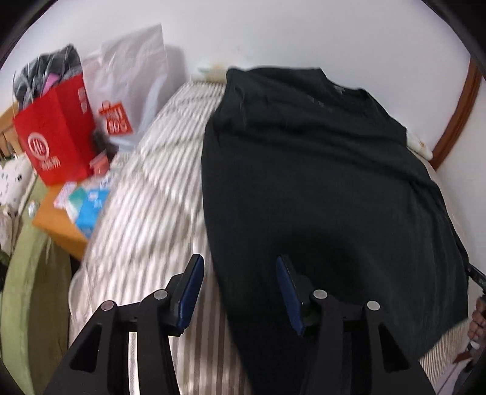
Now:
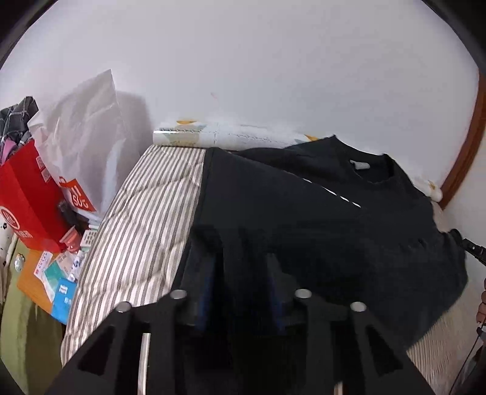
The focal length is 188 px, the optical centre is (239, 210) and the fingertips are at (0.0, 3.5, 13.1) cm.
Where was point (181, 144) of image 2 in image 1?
[213, 80]
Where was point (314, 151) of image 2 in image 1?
[304, 73]
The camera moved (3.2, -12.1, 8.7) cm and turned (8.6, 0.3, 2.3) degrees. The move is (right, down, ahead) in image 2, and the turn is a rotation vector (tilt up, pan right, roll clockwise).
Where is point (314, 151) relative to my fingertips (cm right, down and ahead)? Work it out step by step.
Same point in image 1: (304, 73)
Lens distortion: too large to triangulate
Depth by eye: about 29.7 cm
Right of the camera: about 13.0 cm
Down from the camera: about -10.3 cm
From the fingertips = (right, down, depth) - fingertips = (13.0, -10.3, 29.7) - (0.0, 3.5, 13.1) = (13.0, -13.8, 16.6) cm
Between the fingers? no
